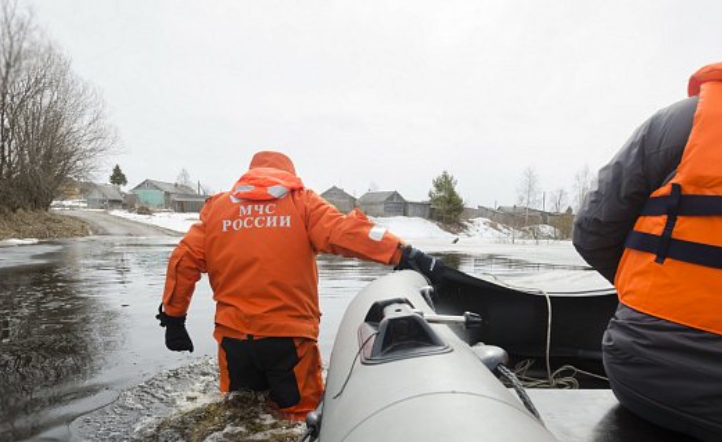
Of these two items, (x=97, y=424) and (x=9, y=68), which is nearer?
(x=97, y=424)

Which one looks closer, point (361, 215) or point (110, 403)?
point (361, 215)

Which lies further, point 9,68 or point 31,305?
point 9,68

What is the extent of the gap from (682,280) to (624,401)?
471mm

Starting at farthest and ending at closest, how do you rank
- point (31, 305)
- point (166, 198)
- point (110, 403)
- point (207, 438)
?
point (166, 198)
point (31, 305)
point (110, 403)
point (207, 438)

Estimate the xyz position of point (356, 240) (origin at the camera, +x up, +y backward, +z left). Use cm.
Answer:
(-12, -260, 2)

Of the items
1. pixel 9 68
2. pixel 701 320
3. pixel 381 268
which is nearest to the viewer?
pixel 701 320

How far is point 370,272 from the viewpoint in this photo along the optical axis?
1070 centimetres

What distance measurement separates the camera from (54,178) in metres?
27.7

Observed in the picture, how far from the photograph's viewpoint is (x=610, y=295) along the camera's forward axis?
122 inches

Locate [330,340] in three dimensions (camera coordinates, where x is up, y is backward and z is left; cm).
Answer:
(-144, -517, 35)

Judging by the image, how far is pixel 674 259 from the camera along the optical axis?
1175 millimetres

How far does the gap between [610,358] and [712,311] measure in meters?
0.34

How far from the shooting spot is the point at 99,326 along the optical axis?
5.46 m

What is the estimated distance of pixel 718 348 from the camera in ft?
3.43

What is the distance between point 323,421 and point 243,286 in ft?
3.89

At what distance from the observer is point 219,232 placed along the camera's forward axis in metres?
2.74

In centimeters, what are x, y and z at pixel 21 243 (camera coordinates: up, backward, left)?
(-92, -1840, 1362)

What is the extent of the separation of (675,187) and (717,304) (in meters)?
0.35

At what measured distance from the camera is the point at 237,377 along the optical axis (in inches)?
108

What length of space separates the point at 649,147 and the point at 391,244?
1493 mm

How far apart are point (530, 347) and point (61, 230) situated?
2593cm

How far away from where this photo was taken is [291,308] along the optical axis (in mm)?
2649
